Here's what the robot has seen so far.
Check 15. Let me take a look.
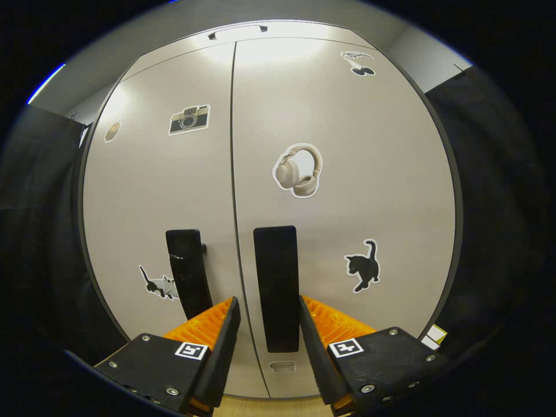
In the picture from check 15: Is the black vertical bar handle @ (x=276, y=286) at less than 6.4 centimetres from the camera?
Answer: No.
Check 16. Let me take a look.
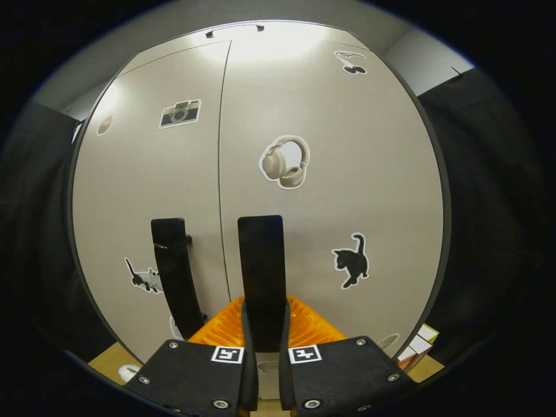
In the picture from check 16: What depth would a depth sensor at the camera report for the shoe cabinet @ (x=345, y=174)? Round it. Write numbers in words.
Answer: Seventeen centimetres.
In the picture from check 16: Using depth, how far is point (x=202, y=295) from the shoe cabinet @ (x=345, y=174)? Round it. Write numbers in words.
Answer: Twenty centimetres.
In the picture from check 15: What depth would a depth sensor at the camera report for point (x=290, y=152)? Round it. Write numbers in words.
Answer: Seventeen centimetres.
